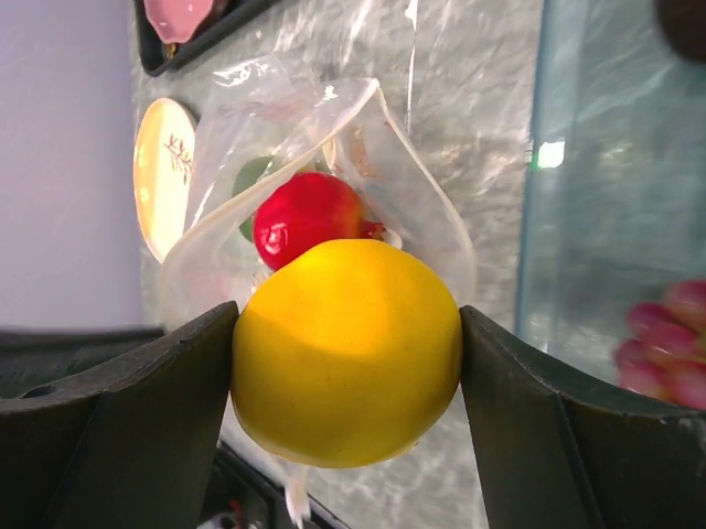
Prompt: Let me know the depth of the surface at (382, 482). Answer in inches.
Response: I'd say 13.7 inches.

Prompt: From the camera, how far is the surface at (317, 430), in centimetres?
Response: It's about 11.1 centimetres away.

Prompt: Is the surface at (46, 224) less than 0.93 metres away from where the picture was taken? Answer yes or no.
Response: yes

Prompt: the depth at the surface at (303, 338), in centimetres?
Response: Maybe 11.4 centimetres.

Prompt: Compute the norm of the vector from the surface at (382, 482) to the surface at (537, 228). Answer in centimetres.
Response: Best guess: 23.9 centimetres.

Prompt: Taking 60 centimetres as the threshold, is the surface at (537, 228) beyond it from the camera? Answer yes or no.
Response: no

